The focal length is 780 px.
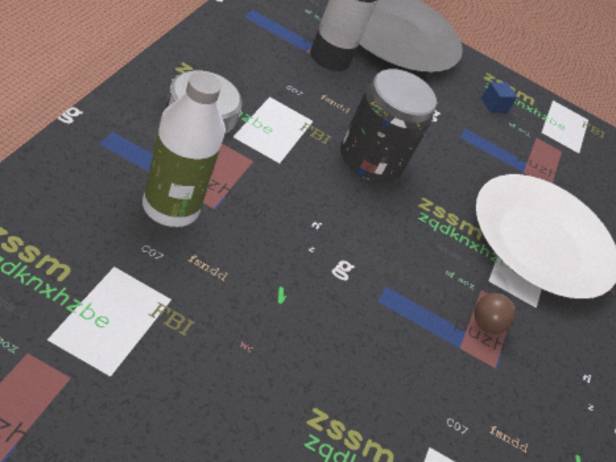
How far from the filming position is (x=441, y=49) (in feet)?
3.943

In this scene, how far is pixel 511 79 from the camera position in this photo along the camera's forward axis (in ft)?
4.029

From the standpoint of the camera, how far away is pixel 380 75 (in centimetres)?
91.0

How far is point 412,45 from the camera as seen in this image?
1193mm

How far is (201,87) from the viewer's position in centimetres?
71.3

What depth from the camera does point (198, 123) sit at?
0.729 m

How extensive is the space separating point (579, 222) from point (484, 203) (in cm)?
14.7

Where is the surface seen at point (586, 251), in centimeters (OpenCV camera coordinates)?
(36.0, 2.6, 99.4)

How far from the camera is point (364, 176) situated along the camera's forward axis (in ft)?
3.129

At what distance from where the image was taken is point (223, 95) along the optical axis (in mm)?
927

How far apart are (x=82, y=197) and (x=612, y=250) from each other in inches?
25.57

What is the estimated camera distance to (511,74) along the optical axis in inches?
48.77

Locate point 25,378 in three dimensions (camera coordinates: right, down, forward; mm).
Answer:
(-235, 123, 665)

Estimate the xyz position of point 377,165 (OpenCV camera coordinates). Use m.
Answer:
(0.084, -0.079, 0.938)

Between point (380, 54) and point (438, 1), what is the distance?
1653mm

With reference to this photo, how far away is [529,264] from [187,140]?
0.457 meters

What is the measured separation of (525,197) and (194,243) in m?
0.460
